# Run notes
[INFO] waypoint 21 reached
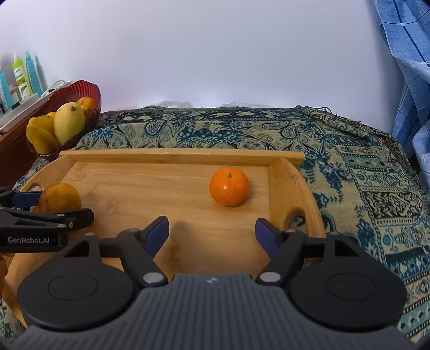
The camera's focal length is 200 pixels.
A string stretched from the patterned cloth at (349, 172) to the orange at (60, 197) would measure 34.7 cm.
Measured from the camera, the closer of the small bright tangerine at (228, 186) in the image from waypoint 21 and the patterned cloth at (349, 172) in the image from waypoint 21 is the small bright tangerine.
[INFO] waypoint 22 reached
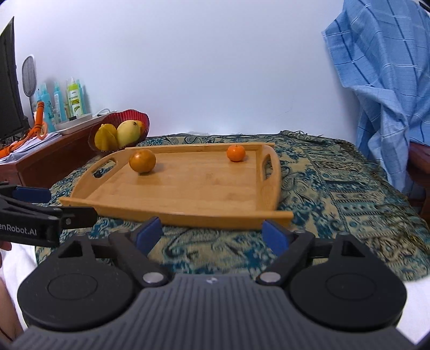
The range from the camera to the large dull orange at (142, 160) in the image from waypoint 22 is 36.3 cm.
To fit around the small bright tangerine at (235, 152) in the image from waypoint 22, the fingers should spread 3.9 cm.
